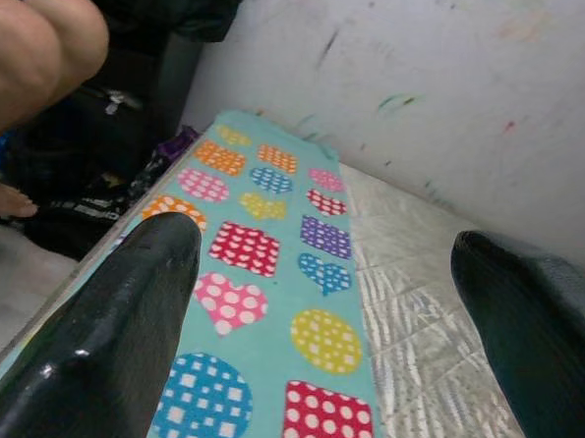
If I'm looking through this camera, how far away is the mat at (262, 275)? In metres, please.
0.727 metres.
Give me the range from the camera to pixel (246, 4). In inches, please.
49.5 inches.
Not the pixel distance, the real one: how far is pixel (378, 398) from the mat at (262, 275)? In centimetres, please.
27.8 centimetres.
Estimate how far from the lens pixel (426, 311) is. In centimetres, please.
86.2 centimetres.
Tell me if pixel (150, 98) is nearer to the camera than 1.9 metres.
Yes.
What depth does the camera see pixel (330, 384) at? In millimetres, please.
588 millimetres.
